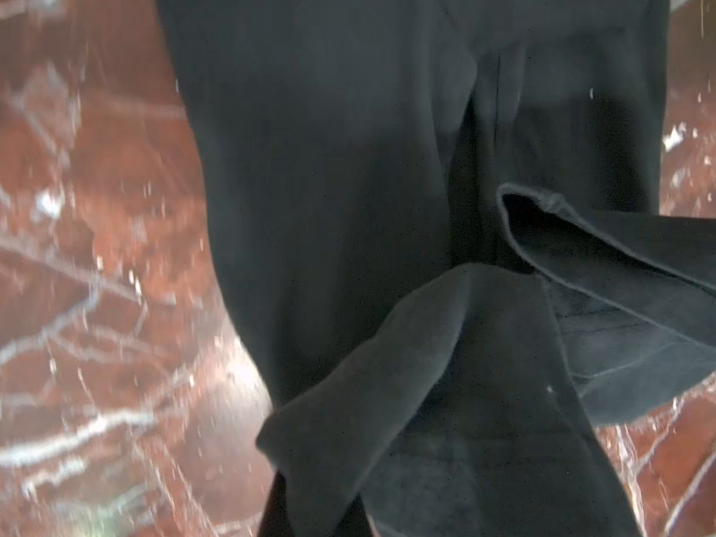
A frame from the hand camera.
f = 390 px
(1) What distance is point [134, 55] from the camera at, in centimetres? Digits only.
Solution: 15.9
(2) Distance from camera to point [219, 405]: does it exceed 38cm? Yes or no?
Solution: No
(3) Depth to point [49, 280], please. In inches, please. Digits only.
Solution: 7.0
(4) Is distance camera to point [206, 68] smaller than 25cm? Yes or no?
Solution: Yes
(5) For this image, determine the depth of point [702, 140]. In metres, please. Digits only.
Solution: 0.241
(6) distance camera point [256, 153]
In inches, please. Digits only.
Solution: 7.0
